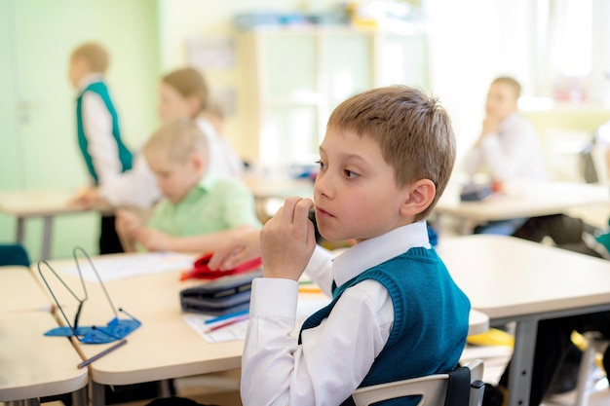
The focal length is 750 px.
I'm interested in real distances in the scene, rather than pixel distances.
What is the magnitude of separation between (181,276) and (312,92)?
4.71 m

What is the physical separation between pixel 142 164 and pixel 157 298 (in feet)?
6.90

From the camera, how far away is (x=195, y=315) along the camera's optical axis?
5.55ft

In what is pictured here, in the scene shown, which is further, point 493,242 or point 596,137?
point 596,137

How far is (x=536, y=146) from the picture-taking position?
14.9 feet

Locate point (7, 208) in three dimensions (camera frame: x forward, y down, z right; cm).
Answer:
(365, 3, -145)

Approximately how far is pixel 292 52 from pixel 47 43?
203cm

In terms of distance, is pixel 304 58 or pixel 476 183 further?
pixel 304 58

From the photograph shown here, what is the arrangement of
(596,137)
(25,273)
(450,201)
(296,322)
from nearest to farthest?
1. (296,322)
2. (25,273)
3. (450,201)
4. (596,137)

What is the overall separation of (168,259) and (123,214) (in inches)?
11.3

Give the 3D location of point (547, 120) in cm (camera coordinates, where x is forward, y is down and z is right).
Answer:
(585, -65, 189)

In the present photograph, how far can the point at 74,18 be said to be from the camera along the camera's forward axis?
20.1 feet

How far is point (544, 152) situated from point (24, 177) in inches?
163

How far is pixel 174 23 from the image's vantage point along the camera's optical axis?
6297 mm

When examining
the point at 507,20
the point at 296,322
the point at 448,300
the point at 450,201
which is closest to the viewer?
the point at 448,300

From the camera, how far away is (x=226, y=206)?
8.44 feet

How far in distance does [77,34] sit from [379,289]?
5556 mm

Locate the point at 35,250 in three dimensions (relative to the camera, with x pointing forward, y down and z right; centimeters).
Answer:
(611, 39, -220)

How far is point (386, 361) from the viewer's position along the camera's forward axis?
1.24 metres

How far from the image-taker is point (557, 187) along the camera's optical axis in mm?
4066

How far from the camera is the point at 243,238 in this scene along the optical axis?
1831 millimetres

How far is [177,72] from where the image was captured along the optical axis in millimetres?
3875
